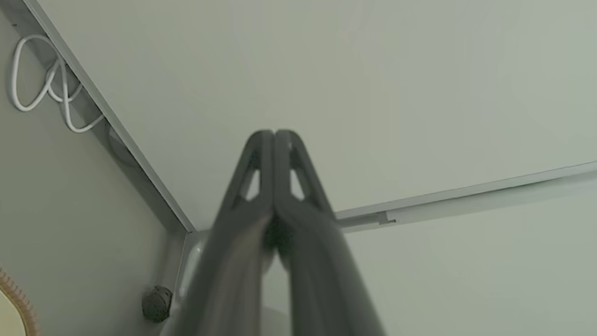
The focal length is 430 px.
1. the camera and point (95, 18) more than 40 centimeters apart?
yes
2. how far apart point (570, 9) and point (95, 18)
(in centimetres) Number only.
71.4
3. Point (32, 169) closer than 40 centimeters to the lens?
no
4. Point (196, 63) is how far from the camera, in centimetres? Number only.
68.5
